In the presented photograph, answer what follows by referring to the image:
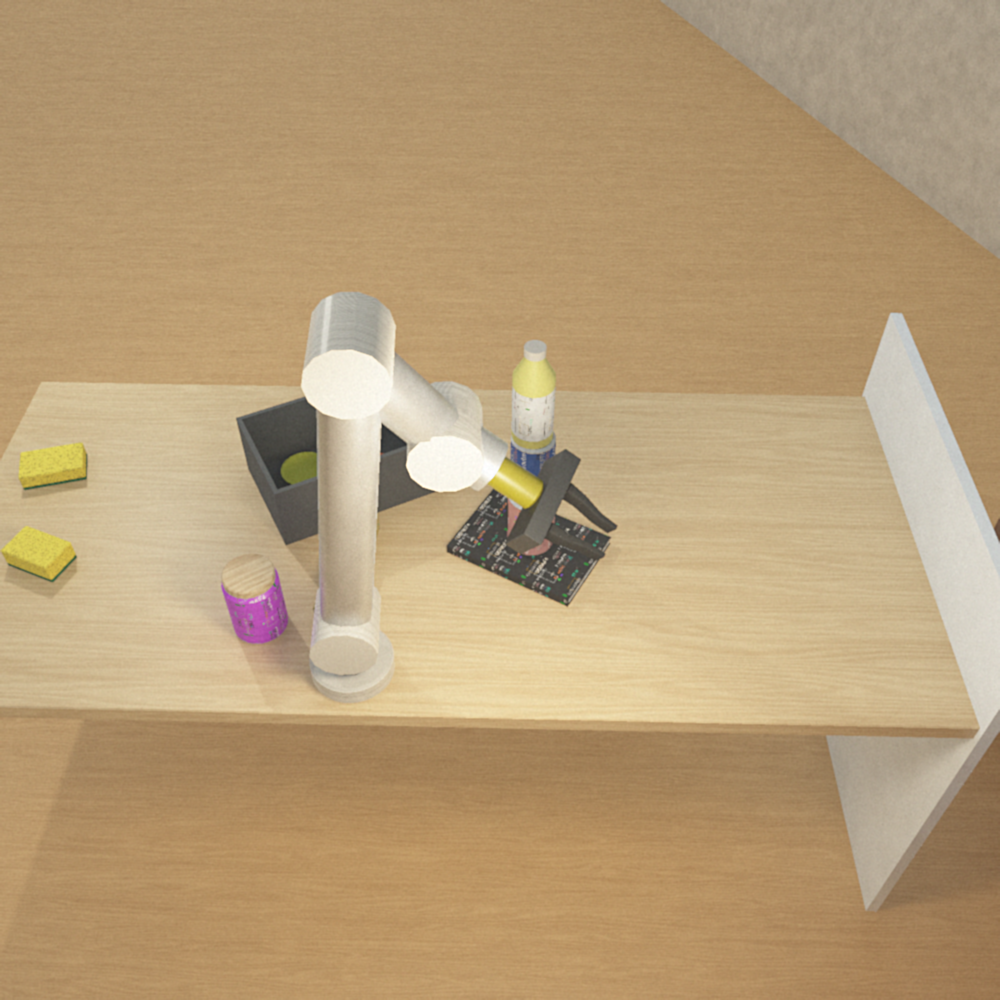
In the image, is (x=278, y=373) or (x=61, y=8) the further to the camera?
(x=61, y=8)

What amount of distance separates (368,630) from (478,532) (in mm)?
340

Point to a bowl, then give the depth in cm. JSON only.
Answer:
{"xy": [300, 467], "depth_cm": 177.2}

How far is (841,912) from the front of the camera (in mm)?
1861

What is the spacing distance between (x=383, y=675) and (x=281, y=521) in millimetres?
330

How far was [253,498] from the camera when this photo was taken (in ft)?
5.67

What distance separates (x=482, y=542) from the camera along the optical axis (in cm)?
164.1

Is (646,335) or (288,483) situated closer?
(288,483)

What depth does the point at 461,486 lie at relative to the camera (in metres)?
1.24

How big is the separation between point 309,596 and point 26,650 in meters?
0.42

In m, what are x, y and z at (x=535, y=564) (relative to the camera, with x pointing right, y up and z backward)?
(0.056, -0.102, -1.609)

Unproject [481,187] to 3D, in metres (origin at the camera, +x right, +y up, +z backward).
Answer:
(-0.067, 1.130, -3.668)

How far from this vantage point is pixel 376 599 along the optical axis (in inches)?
56.05

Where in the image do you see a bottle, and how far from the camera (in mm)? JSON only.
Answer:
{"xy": [533, 398], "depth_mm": 1386}

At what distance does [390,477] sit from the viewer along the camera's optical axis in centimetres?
166.6

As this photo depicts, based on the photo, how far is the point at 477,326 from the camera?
121.70 inches

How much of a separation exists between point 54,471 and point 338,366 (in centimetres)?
93.0

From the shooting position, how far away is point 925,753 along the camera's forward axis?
1.61 meters

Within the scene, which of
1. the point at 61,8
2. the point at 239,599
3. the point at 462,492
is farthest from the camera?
the point at 61,8
